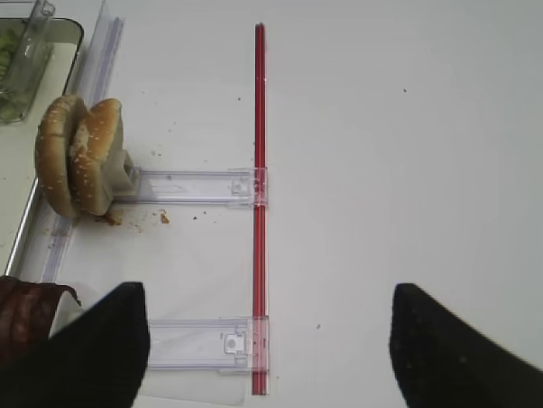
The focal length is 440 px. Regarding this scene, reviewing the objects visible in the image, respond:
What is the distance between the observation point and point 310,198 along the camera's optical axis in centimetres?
39.3

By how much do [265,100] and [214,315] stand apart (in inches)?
8.96

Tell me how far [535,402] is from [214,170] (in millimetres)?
356

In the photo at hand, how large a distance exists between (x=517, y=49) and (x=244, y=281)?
0.417 metres

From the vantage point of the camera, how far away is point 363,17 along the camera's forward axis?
0.529 meters

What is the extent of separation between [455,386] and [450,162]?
1.211 feet

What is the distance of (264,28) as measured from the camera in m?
0.513

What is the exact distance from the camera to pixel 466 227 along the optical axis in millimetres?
384

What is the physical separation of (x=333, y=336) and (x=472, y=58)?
1.177ft

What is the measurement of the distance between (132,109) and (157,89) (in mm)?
35

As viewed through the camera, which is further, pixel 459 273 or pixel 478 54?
pixel 478 54

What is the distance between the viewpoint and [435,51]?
1.641 feet

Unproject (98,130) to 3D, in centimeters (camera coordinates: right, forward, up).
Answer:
(-12.4, 31.6, 5.3)

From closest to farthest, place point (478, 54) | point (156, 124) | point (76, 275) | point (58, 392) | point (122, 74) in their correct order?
point (58, 392), point (76, 275), point (156, 124), point (122, 74), point (478, 54)

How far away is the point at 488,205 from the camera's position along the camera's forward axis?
1.299ft

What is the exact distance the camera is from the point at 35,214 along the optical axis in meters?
0.372

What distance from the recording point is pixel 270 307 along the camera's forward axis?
0.340 metres

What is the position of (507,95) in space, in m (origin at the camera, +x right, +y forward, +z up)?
(0.249, 0.468, 0.115)

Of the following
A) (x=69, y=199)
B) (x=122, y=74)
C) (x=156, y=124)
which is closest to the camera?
(x=69, y=199)

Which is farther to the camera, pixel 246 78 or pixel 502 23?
pixel 502 23

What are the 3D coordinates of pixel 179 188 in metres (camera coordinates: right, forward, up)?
(-0.083, 0.394, 0.014)

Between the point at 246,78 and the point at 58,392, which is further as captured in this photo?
the point at 246,78

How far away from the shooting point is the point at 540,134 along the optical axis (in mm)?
442
